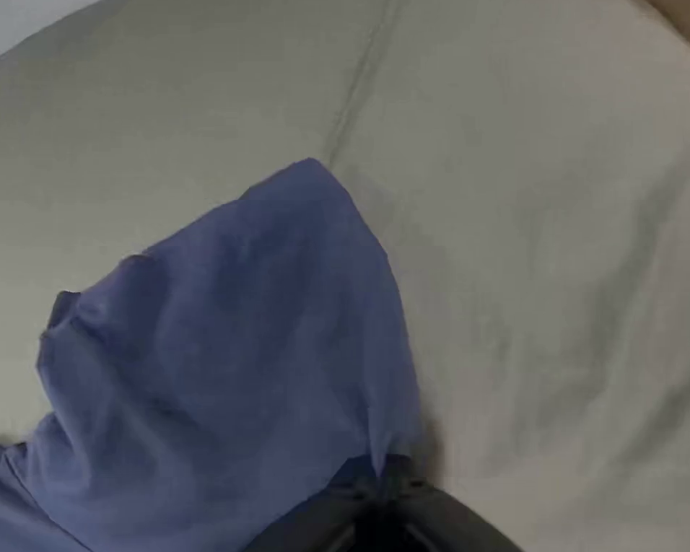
### How far back from the lens is pixel (649, 328) (centimetres)? Roughly is fine.
15 centimeters.

### Please identify which of pixel (296, 51) and pixel (469, 447) is nearest the camera.
Pixel (469, 447).

### How far into the scene is pixel (595, 358), counting from the camera (centimetres)? Roughly is fine.
14 centimeters.

